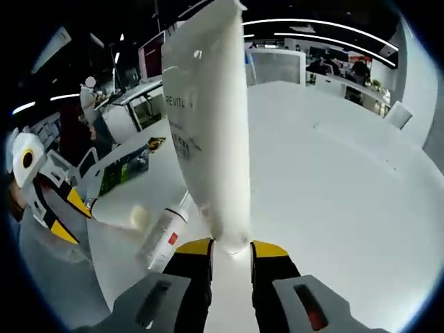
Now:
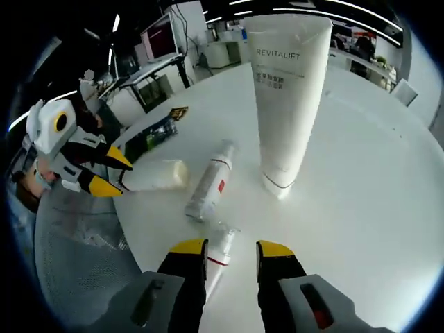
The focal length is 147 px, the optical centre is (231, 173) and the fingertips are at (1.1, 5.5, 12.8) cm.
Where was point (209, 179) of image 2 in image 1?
[160, 231]
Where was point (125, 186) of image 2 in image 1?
[94, 217]
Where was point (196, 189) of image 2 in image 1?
[147, 240]
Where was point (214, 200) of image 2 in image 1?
[163, 252]
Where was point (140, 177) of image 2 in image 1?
[108, 211]
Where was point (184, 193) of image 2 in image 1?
[140, 238]
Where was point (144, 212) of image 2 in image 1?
[109, 247]
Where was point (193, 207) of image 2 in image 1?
[142, 257]
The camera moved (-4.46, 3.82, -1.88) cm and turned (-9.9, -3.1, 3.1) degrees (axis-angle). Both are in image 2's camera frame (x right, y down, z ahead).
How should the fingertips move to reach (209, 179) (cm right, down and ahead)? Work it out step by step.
In image 1: (160, 231)
Lens distortion: too large to triangulate
Estimated depth ≈ 17.9 cm
Right of the camera = (x - centre x) × depth / focal length = (209 - 231) × 17.9 / 147 = -2.7 cm
Down from the camera = (y - centre y) × depth / focal length = (179 - 173) × 17.9 / 147 = 0.7 cm
From the fingertips = (right, down, depth) - fingertips = (-2.7, 0.7, 17.9) - (1.1, 5.5, 12.8) = (-3.8, -4.8, 5.1) cm
Between the fingers? no
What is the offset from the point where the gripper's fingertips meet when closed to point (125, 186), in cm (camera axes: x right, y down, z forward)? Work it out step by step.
In image 1: (94, 217)
Lens distortion: too large to triangulate
Estimated depth ≈ 20.3 cm
Right of the camera ≈ -18.2 cm
Down from the camera ≈ 2.2 cm
From the fingertips = (right, down, depth) - fingertips = (-18.2, 2.2, 20.3) - (1.1, 5.5, 12.8) = (-19.3, -3.3, 7.5) cm
Between the fingers? no
